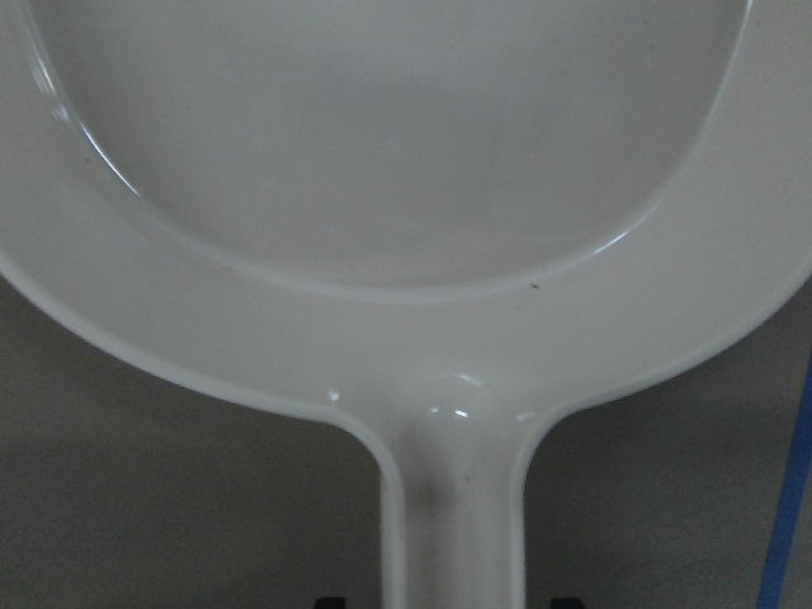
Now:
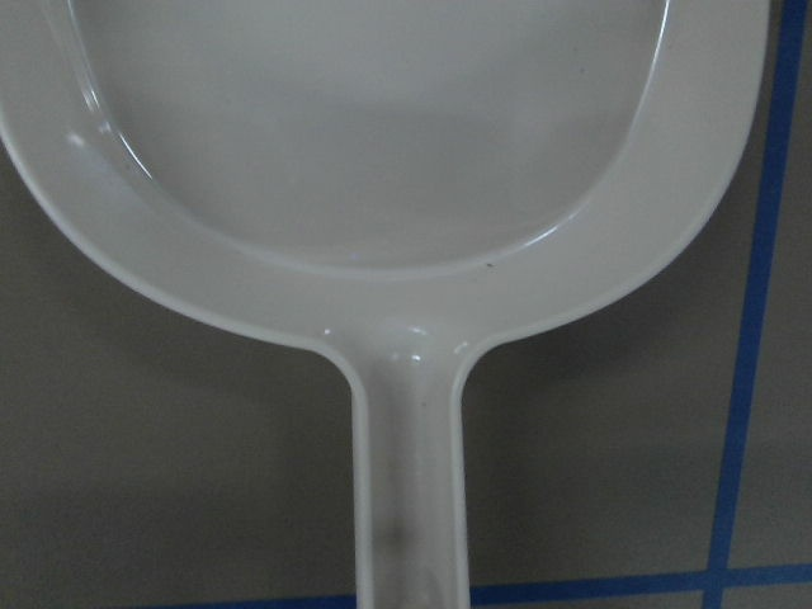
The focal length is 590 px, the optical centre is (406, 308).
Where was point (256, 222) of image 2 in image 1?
[250, 222]
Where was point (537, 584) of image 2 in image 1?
out of view
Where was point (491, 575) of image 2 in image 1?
out of view
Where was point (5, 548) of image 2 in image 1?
out of view
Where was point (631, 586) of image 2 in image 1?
out of view
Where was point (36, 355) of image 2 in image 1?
out of view
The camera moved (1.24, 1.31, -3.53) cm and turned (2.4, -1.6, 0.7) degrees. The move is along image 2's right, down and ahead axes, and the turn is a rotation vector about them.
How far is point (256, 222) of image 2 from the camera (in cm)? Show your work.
Match in image 1: (250, 222)
Lens distortion: small
With the camera's turn undone = (250, 222) rotated by (-2.4, 1.6, -0.7) degrees = (267, 249)
Disparity in y = 249 - 222 = 27 px
Pixels from centre = 249 - 308 = -59 px
Depth = (focal length × move down - pixels from centre × move ahead) / disparity = (590 × 1.31 - (-59) × (-3.53)) / 27 = (772.9 - 208.27) / 27 = 564.63 / 27 = 20.9 cm
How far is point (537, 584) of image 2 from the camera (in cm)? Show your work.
Match in image 1: out of view, so can't triangulate
Depth by eye ≈ 25.8 cm
